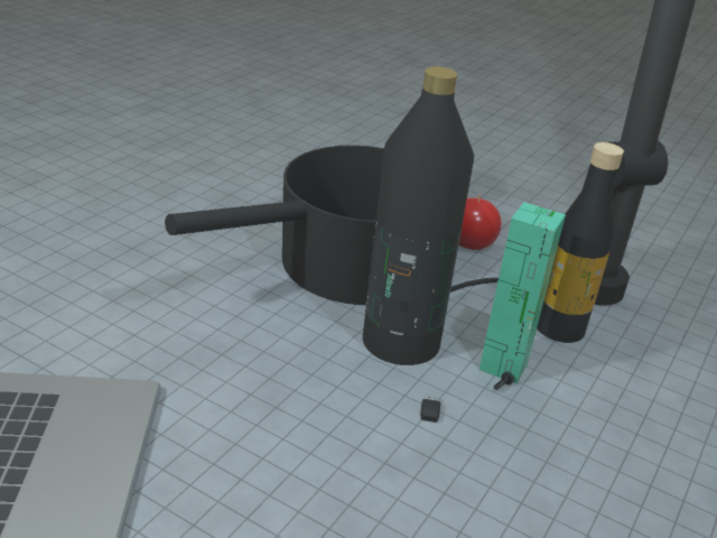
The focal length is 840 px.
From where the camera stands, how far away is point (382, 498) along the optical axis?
2.440 feet

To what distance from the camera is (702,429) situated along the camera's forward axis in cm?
85.7

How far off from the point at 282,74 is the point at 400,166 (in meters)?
0.885

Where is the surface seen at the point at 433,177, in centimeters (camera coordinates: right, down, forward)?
(6.9, -8.5, 78.2)

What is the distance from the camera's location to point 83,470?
0.726m

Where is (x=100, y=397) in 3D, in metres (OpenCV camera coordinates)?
(-0.244, 0.121, 0.804)

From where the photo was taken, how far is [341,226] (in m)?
0.934

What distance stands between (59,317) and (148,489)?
274mm

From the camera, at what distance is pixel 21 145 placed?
1257 mm

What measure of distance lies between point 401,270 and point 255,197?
1.336 ft

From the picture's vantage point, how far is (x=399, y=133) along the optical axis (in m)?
0.794

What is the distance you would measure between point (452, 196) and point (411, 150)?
0.197 feet

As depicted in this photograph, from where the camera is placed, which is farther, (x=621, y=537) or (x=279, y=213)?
(x=279, y=213)

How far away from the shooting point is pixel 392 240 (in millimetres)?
830

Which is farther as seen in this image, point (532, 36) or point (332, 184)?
point (532, 36)

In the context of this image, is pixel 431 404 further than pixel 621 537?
Yes

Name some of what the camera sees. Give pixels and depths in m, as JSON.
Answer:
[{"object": "bottle", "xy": [582, 251], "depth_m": 0.898}, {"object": "plug", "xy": [430, 408], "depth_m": 0.837}, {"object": "box", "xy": [521, 289], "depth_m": 0.836}]

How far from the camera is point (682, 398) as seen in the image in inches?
35.32
